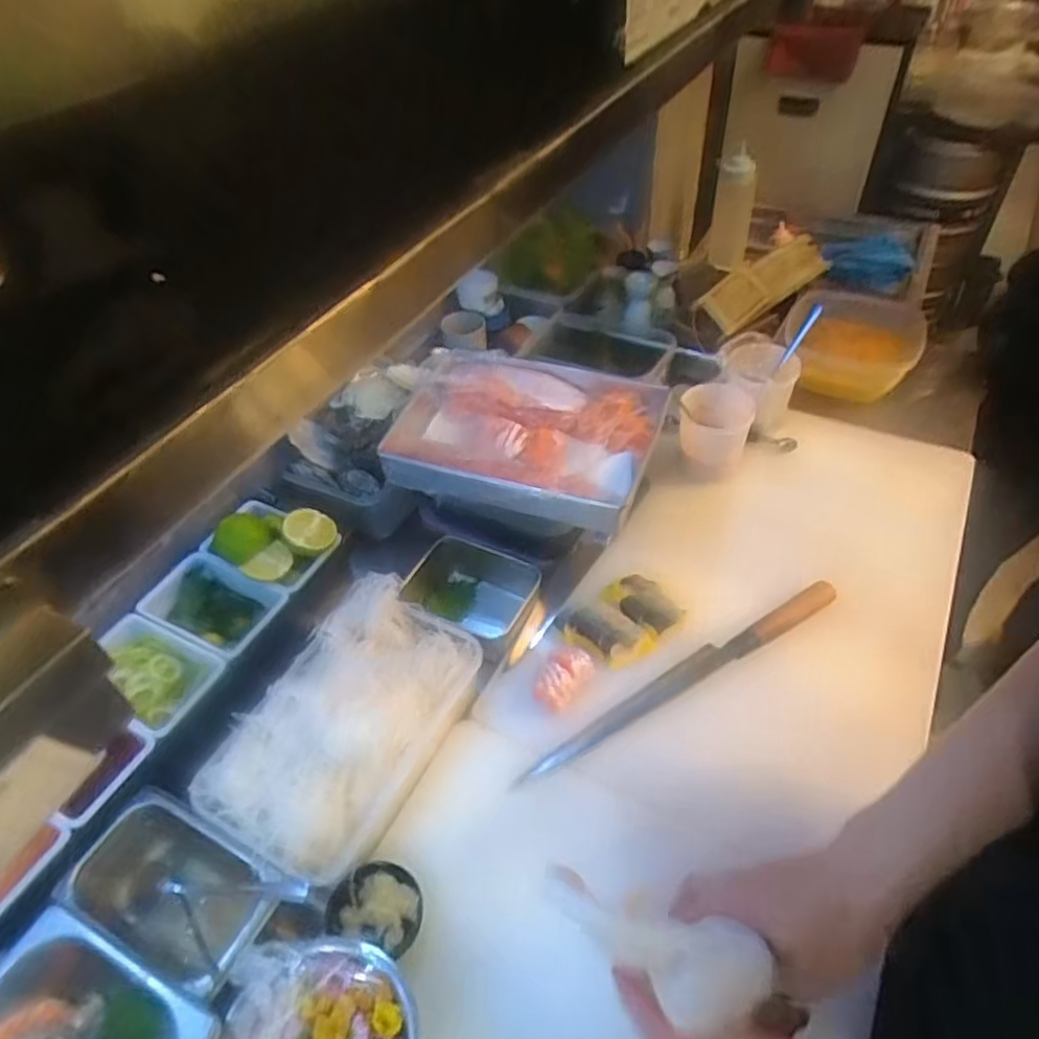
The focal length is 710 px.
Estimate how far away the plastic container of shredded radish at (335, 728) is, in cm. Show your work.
Endpoints: (437, 617), (258, 856)
Real size: about 27.2 cm
Size in the image = sqrt((437 - 258)^2 + (856 - 617)^2) = 299 px
Distance = focal length * real size / size in the image = 710 * 27.2 / 299 = 64.6 cm
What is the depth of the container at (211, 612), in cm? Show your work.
Endpoints: (135, 611), (288, 594)
Real size: about 16.2 cm
Size in the image = sqrt((288 - 135)^2 + (611 - 594)^2) = 154 px
Distance = focal length * real size / size in the image = 710 * 16.2 / 154 = 74.7 cm
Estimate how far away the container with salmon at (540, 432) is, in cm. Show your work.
Endpoints: (403, 408), (647, 464)
Real size: about 28.8 cm
Size in the image = sqrt((647 - 403)^2 + (464 - 408)^2) = 250 px
Distance = focal length * real size / size in the image = 710 * 28.8 / 250 = 81.8 cm
